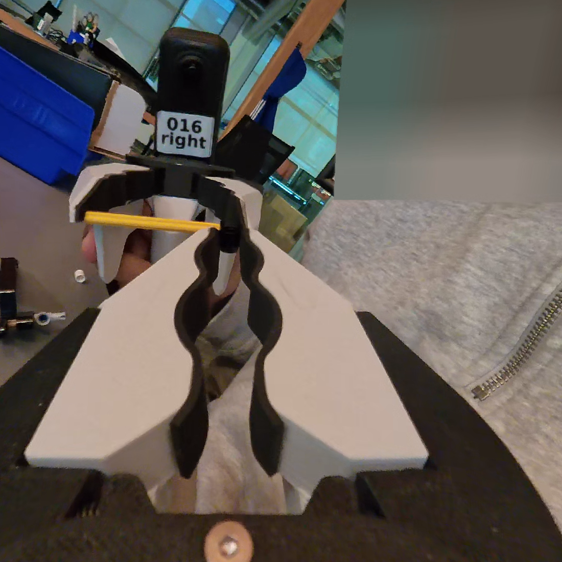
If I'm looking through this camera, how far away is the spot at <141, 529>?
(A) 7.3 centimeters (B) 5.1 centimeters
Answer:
B
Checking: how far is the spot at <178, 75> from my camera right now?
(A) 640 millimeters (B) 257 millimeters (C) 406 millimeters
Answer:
B
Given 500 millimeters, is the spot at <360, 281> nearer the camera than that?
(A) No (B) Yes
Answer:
B
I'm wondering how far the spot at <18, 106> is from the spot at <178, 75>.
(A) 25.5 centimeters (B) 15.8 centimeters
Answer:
A
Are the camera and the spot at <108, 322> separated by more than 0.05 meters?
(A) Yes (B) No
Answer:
A
